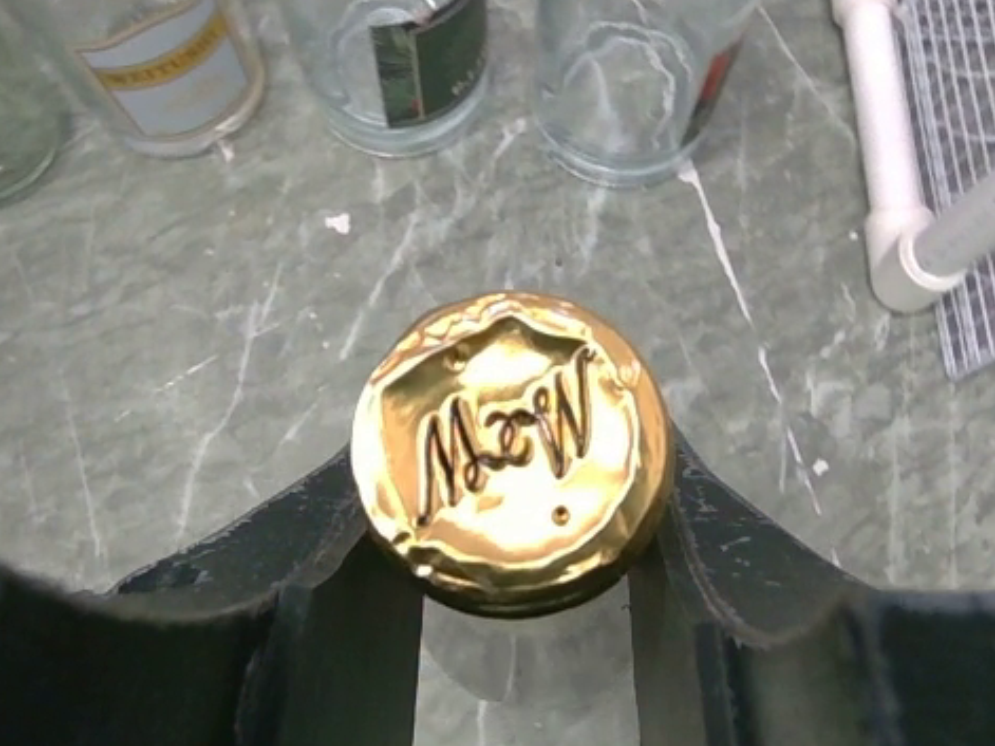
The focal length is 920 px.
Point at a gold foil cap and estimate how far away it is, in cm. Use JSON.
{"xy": [510, 427], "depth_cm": 10.5}
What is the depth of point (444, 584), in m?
0.100
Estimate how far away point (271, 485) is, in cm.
40.7
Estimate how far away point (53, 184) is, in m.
0.444
